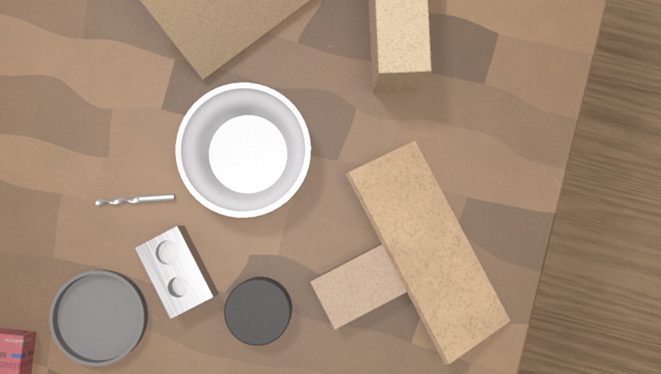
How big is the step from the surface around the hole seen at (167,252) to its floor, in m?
0.010 m

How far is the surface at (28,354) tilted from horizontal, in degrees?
90°

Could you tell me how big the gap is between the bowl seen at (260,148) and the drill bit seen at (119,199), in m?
0.025 m

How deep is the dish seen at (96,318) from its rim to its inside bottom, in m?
0.011 m

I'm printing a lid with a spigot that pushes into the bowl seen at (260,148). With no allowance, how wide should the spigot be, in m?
0.101 m

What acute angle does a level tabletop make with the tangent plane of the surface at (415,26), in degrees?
0°

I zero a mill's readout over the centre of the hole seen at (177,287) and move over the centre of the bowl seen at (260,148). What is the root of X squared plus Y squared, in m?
0.123 m

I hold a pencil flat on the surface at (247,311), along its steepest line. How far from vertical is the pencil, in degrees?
90°

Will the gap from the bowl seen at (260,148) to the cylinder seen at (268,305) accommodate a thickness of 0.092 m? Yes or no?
No

